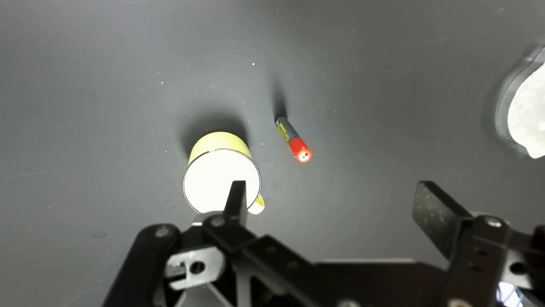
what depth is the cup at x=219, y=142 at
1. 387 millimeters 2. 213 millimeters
1. 387 millimeters
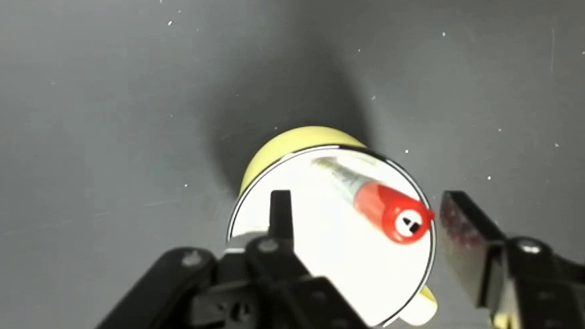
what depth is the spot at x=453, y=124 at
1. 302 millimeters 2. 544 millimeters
1. 302 millimeters
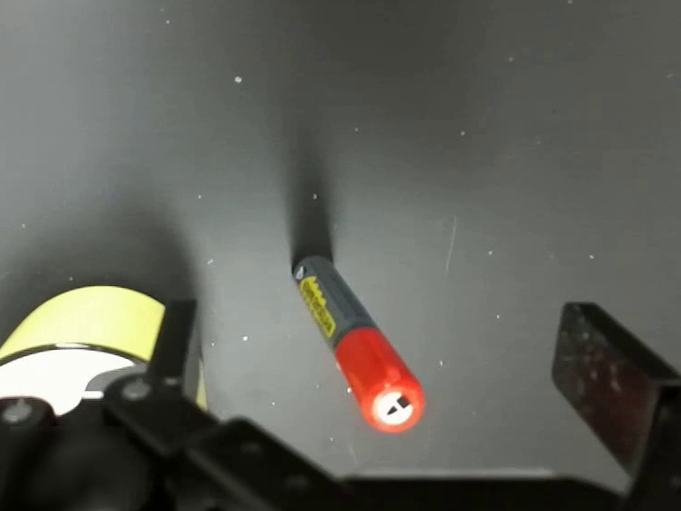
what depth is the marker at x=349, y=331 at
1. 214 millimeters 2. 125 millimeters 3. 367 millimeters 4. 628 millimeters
1. 214 millimeters
